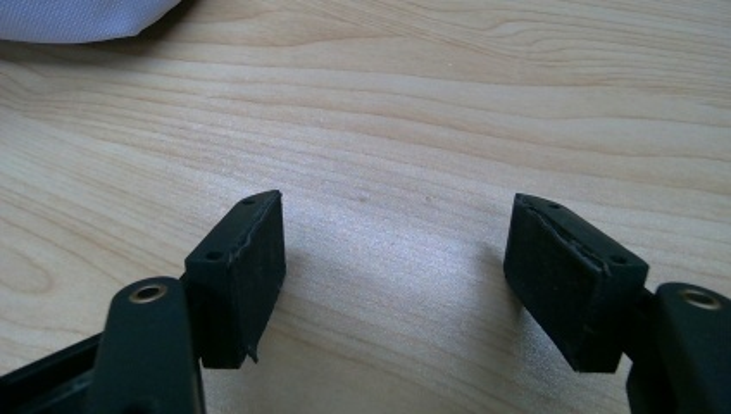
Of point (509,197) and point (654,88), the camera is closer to point (509,197).
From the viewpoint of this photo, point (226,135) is 12.9 cm away.
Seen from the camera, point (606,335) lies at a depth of 6.6 cm.
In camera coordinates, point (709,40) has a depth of 15.5 cm.
